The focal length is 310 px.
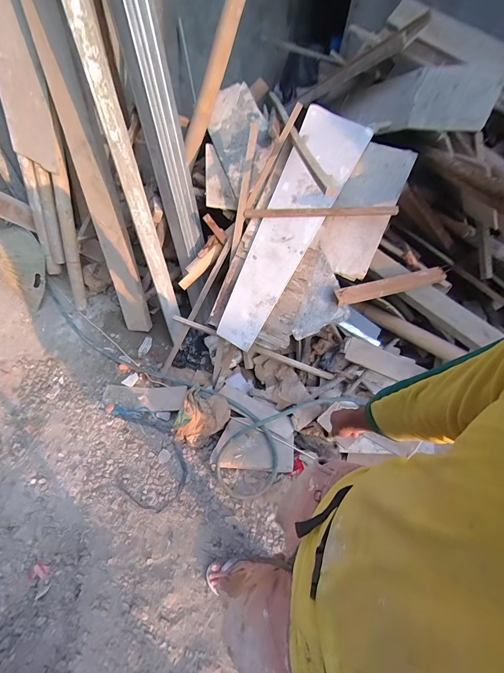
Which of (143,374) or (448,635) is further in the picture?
(143,374)

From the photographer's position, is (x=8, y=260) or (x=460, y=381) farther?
(x=8, y=260)

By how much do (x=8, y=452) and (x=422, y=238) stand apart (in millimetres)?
1878

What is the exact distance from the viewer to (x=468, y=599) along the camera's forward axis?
19.4 cm

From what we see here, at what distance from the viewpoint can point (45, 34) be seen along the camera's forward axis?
94.0cm

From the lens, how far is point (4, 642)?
2.870 feet

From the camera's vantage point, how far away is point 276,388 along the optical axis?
1362 mm

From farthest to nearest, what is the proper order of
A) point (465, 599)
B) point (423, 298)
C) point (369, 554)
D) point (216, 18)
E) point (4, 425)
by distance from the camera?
point (216, 18)
point (4, 425)
point (423, 298)
point (369, 554)
point (465, 599)

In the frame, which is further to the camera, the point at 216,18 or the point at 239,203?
the point at 216,18

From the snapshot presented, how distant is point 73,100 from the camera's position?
3.424 ft

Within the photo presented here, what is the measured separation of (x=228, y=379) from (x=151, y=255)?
627 millimetres

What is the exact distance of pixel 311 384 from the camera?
132.1 centimetres

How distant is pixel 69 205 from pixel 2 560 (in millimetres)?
1309

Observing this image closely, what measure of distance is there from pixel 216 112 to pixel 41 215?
867 millimetres

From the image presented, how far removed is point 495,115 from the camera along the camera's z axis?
0.971 meters

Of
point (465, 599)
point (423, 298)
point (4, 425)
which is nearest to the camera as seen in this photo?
point (465, 599)

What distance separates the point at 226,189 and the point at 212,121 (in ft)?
0.968

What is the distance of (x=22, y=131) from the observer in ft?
3.832

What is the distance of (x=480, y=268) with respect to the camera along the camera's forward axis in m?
1.220

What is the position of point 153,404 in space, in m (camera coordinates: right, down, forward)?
(-0.429, 0.299, 1.374)

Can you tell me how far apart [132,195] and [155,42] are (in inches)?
17.24

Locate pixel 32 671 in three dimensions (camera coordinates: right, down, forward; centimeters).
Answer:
(-56.7, 86.4, 81.1)

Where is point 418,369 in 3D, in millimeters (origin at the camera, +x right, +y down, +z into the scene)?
(650, 130, 1223)
